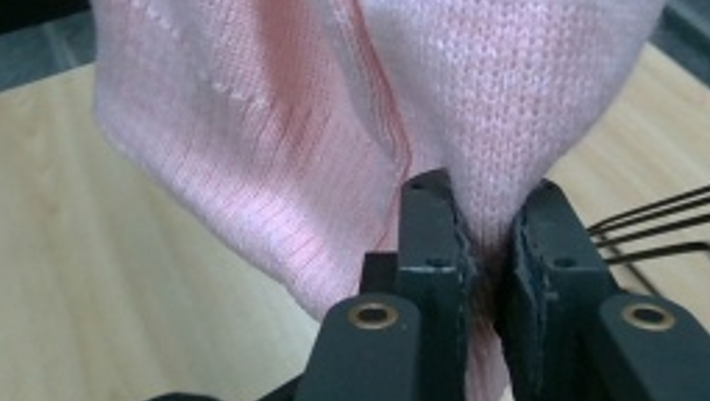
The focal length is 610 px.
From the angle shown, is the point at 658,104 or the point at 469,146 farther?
the point at 658,104

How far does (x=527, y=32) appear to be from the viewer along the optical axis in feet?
0.23

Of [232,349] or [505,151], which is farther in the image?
[232,349]

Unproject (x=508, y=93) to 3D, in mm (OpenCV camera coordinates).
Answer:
(19, -14, 75)

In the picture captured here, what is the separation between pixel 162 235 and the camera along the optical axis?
15.98 inches

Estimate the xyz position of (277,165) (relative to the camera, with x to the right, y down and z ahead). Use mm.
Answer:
(-19, -9, 153)

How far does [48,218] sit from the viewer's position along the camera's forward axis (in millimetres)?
420

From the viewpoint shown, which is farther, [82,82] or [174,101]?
[82,82]

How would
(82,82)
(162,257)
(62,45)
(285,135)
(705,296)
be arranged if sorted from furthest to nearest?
(62,45)
(82,82)
(162,257)
(705,296)
(285,135)

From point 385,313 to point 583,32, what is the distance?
41mm

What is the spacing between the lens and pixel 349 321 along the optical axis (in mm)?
67

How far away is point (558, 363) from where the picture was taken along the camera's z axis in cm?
7.4

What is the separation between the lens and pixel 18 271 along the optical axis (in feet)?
1.30

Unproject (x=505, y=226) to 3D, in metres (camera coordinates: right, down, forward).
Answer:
(0.023, 0.004, 0.089)

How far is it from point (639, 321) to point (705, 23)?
5.372ft

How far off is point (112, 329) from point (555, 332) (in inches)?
13.47

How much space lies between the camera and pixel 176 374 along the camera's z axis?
34.8cm

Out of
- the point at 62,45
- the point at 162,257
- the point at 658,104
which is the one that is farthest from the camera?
the point at 62,45

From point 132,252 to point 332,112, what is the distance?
0.30 metres

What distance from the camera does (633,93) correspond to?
1.495 feet

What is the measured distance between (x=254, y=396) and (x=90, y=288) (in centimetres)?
12.7

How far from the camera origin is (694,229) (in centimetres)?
37.6
